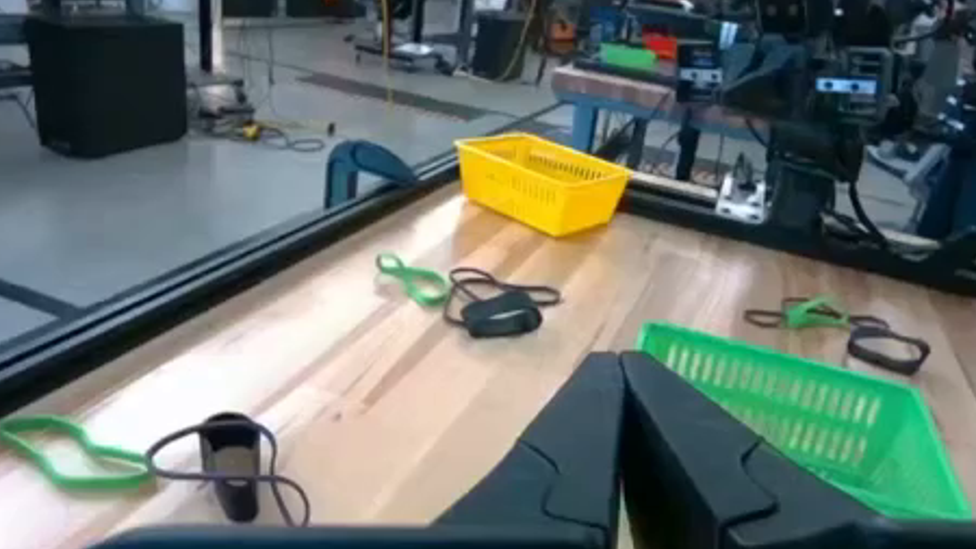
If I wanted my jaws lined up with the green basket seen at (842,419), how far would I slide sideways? 0.144 m right
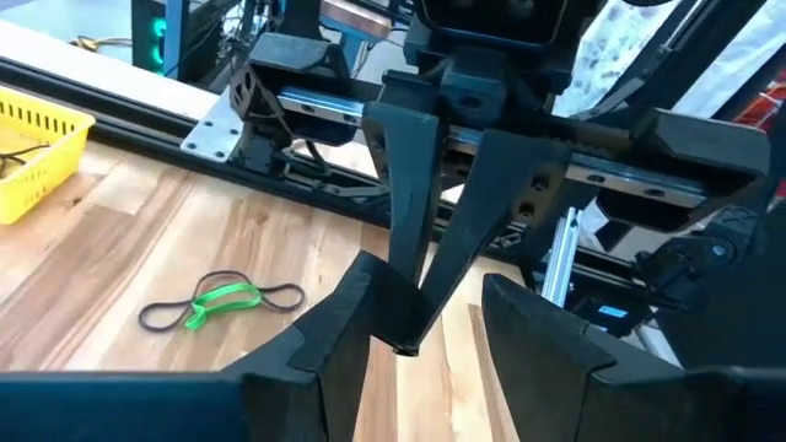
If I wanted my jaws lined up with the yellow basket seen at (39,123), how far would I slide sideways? 0.338 m left
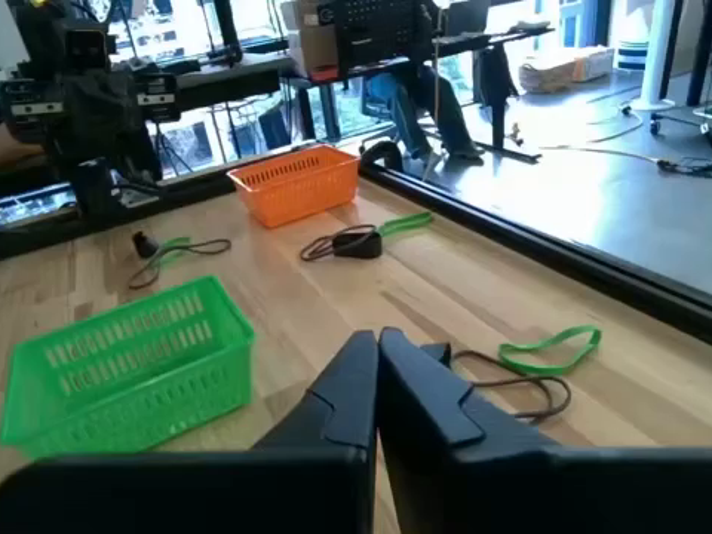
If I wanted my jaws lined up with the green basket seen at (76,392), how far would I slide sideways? 0.208 m left
